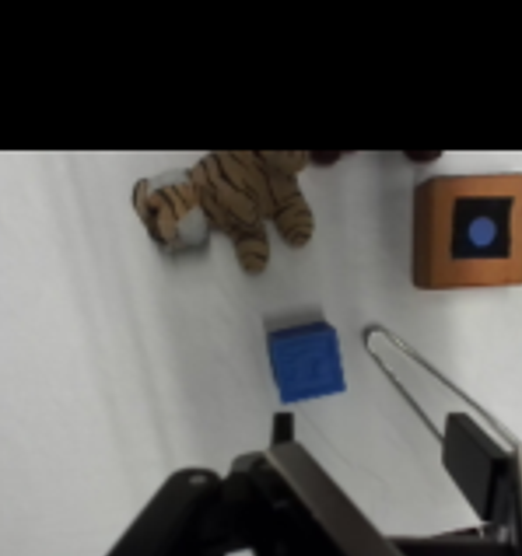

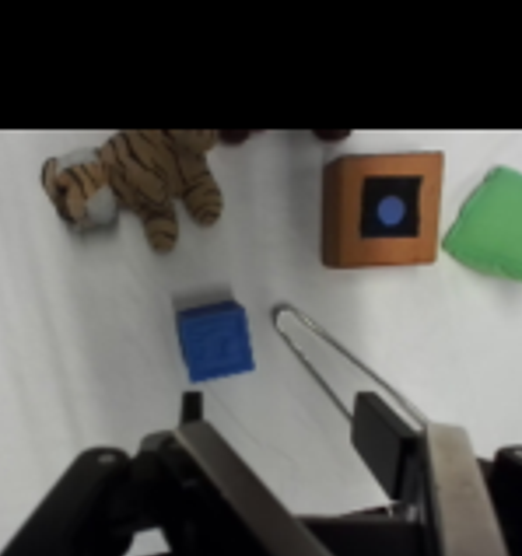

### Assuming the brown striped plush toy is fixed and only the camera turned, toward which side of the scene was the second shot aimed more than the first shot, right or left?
right

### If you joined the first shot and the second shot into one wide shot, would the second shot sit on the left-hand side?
no

